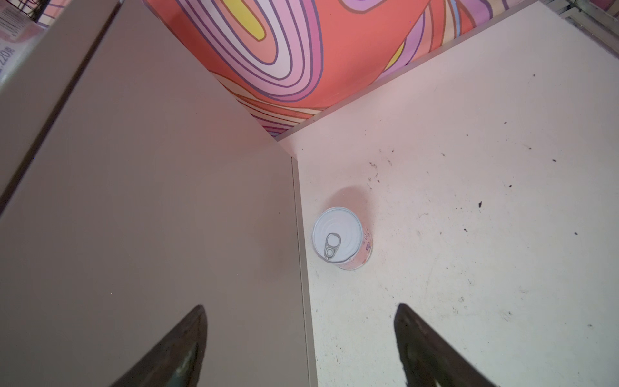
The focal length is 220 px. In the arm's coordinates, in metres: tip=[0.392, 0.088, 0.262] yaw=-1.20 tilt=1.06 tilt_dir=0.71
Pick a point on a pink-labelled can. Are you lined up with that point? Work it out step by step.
Pink-labelled can: at (337, 236)
Where the gripper would land if it went straight down: (391, 316)
Error right in the picture ≈ -0.042 m
Error up in the picture ≈ 0.091 m
Picture right, in the arm's axes = (cos(yaw), sin(yaw)) = (cos(-1.20), sin(-1.20)) = (0.362, -0.932)
Picture up, in the arm's axes = (-sin(yaw), cos(yaw)) = (0.932, 0.362)
Move = error right × picture right + error up × picture up = -0.042 × (0.362, -0.932) + 0.091 × (0.932, 0.362) = (0.070, 0.072) m
Target = tip + move = (0.392, 0.088) + (0.070, 0.072) = (0.462, 0.160) m
Length of the move = √(0.070² + 0.072²) = 0.100 m
Lined up (within 0.02 m)? 0.100 ≥ 0.02, so no
